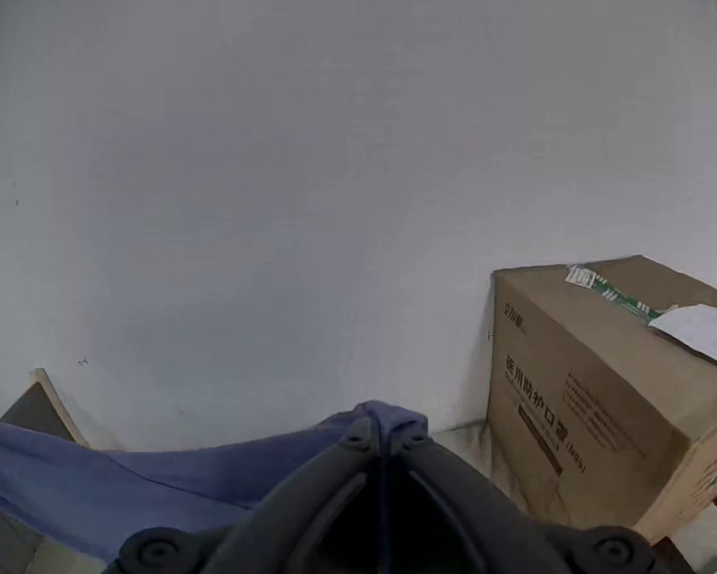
Input: Of point [118, 254] and point [643, 445], which lies nearer to the camera? Answer in a sentence.
Output: Between point [643, 445] and point [118, 254], the nearer to the camera turns out to be point [643, 445].
Input: Is it the case that point [364, 450] is closer to the camera than point [289, 23]? Yes or no?
Output: yes
Input: What's the distance to point [488, 386] from the camera position? I need it in cm. Answer in a sentence.
Output: Point [488, 386] is at a depth of 89.0 cm.
Input: Please tell me the depth of point [220, 324] as seen from the camera. I need it in cm. Answer in a sentence.
Output: Point [220, 324] appears at a camera distance of 77.0 cm.
Input: Please verify whether the lens is less than 120 cm from point [380, 284]. Yes or no?
Output: yes
